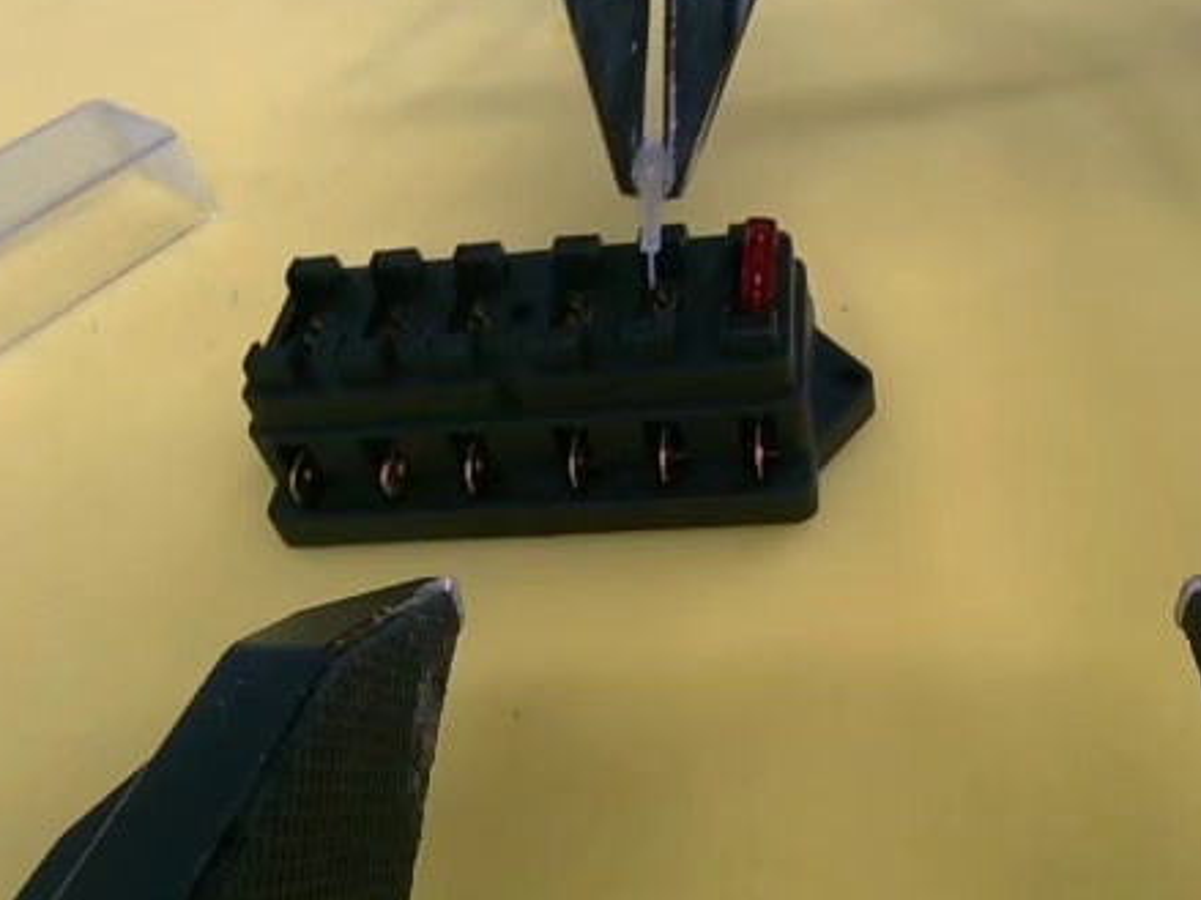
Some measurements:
Query: Can you work out the 3D position of the tiny red fuse relative to the camera? Please use x right, y up, z backward and give the numbers in inches.
Result: 0.2, 1.4, -6.3
